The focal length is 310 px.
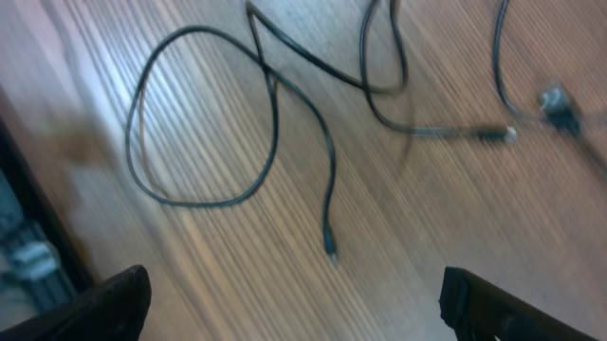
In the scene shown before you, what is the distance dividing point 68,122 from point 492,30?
361mm

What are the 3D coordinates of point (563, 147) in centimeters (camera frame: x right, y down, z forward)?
(17.4, -1.5, 20.1)

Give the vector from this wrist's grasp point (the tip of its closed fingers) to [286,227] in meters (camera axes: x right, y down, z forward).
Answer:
(-0.011, 0.012, 0.153)

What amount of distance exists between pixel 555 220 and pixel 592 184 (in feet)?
0.104

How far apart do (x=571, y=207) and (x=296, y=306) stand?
209mm

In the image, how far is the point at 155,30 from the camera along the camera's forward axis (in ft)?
0.857

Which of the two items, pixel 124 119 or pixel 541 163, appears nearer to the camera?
pixel 541 163

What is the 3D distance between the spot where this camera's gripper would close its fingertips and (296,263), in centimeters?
15.9

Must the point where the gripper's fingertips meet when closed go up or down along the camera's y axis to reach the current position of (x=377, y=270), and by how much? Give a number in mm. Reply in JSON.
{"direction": "down", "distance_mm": 42}

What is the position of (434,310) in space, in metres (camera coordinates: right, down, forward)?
(0.100, 0.105, 0.227)

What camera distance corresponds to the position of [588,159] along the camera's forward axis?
0.199 meters

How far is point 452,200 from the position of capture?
0.718 feet

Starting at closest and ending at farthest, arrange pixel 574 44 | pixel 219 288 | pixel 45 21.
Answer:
pixel 574 44 → pixel 219 288 → pixel 45 21

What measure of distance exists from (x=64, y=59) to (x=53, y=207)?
14.3 cm

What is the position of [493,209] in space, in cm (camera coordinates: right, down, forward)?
(13.5, 2.8, 21.3)

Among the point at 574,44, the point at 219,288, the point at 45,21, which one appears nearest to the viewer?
the point at 574,44

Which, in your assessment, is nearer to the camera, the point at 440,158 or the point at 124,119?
the point at 440,158

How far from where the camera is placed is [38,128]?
11.65 inches

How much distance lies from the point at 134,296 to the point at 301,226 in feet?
0.548

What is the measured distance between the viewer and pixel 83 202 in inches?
11.43

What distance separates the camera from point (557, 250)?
207 mm

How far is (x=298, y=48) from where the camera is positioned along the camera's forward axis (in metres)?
0.236

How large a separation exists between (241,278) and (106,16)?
0.850 feet

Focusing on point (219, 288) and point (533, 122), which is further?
point (219, 288)

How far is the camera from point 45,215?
11.64 inches

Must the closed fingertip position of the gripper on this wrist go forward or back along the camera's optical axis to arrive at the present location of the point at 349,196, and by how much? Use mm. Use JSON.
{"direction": "forward", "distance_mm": 140}

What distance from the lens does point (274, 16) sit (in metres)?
0.238
